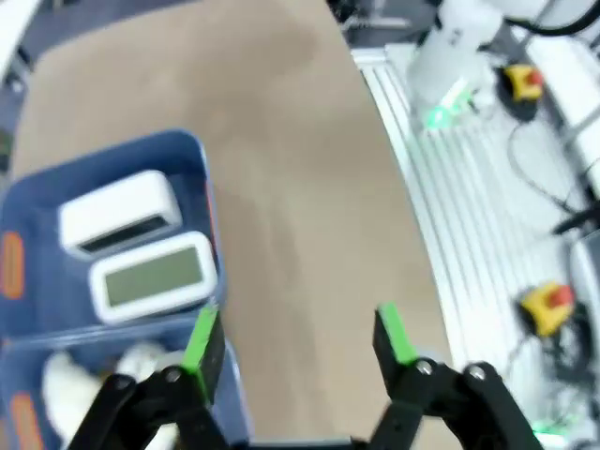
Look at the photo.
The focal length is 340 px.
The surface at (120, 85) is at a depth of 46.7 centimetres.
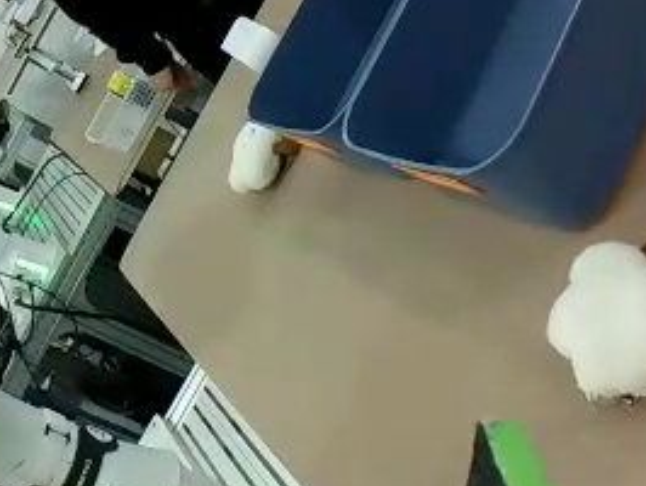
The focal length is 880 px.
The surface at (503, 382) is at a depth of 52.9 centimetres.
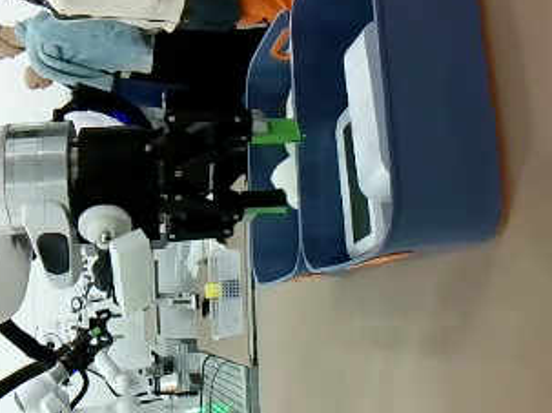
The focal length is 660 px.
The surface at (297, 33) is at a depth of 62.8 centimetres.
